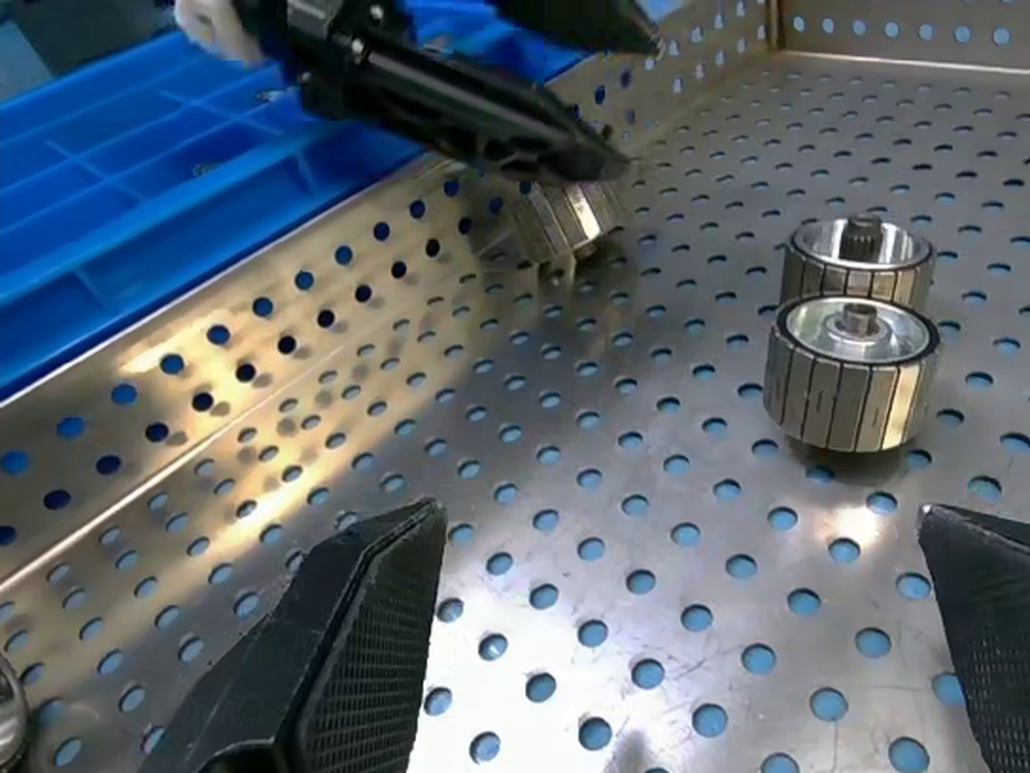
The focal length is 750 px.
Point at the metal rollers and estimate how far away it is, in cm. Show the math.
Pixel: (851, 369)
Opposite edges: (765, 365), (929, 384)
Span in pixels = sqrt((929 - 765)^2 + (384 - 365)^2) = 165 px
Physical span ≈ 3.4 cm
Depth = focal length * physical span / span in pixels = 750 * 3.4 / 165 = 15.5 cm
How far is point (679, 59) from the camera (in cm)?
30.3
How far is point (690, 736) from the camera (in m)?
0.132
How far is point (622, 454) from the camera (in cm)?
18.4
